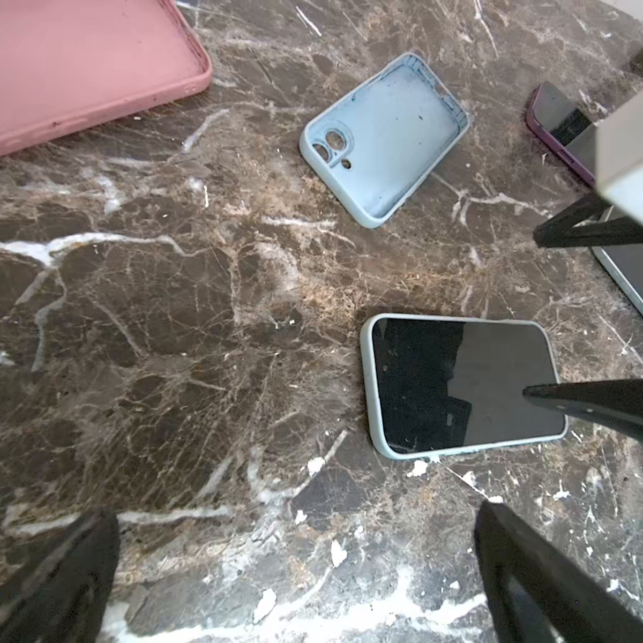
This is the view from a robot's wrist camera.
- In a list sorted by increasing x-coordinate, would an object exactly at the image centre come after or before the pink phone case seen at x=19, y=72?
- after
- For the part of the pink phone case seen at x=19, y=72 to be deleted by the crop, which half of the frame should be trimmed off, right or left?
- left
- Pulling the purple-edged phone seen at x=554, y=119 toward the side edge of the photo it's closest to: left or right?
- right
